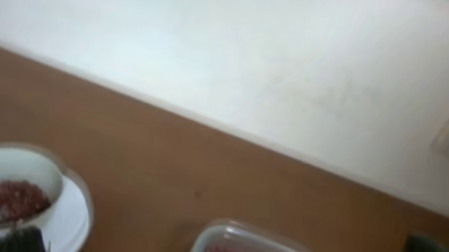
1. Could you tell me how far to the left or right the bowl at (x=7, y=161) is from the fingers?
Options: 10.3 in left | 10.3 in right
10.3 in left
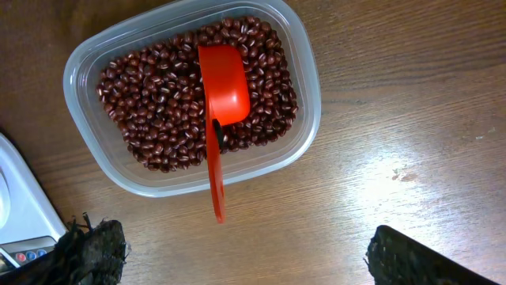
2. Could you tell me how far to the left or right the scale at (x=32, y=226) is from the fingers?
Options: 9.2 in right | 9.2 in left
9.2 in left
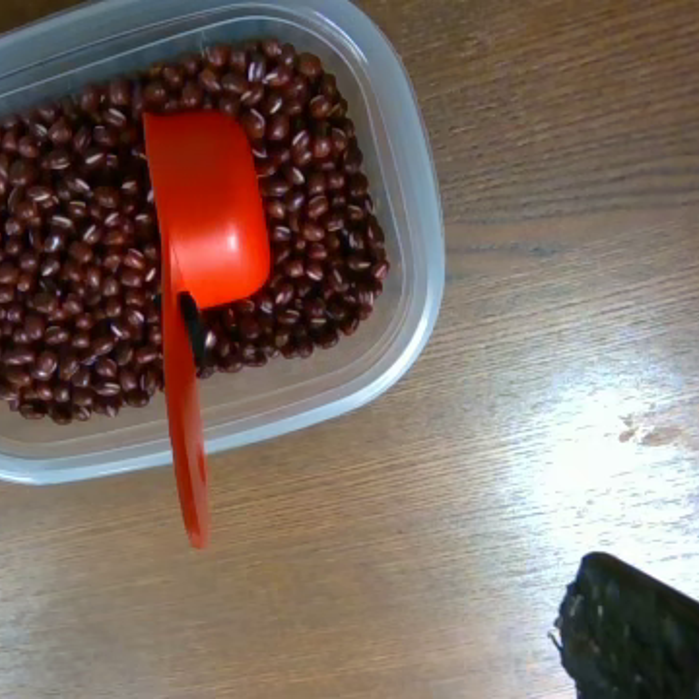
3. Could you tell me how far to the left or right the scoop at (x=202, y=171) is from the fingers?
0.7 in left
